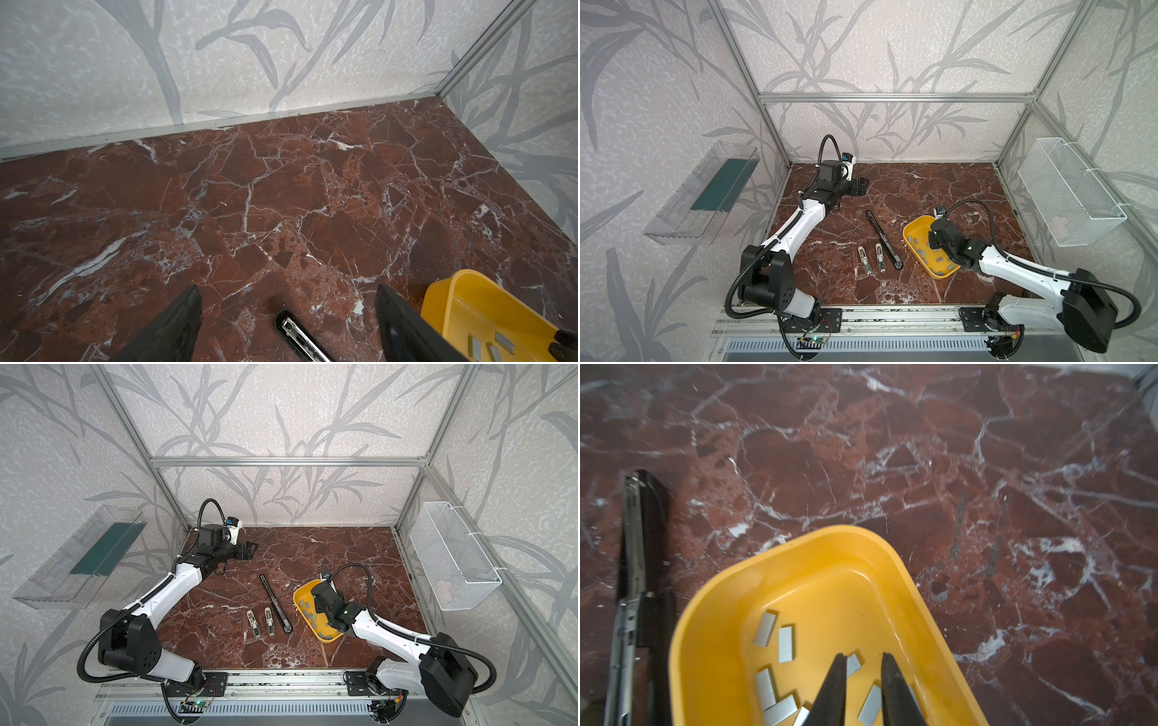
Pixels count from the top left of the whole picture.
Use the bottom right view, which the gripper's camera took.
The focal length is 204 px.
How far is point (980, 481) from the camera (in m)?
0.27
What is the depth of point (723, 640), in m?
0.17
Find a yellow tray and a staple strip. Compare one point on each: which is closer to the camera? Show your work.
Yellow tray: at (727, 589), depth: about 15.5 cm
Staple strip: at (854, 665), depth: about 17.9 cm
Comparison: 15.5 < 17.9
Closer to the camera: yellow tray
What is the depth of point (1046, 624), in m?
0.20
